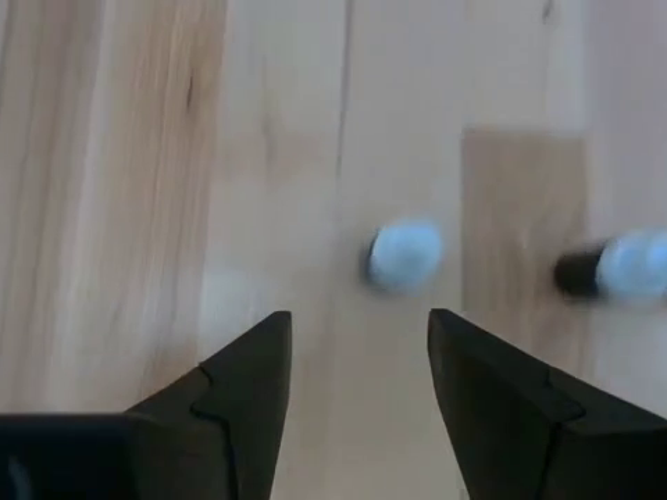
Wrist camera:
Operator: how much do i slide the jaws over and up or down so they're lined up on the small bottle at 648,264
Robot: 77 mm to the right, then 12 mm up
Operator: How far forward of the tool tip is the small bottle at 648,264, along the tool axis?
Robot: 15 mm
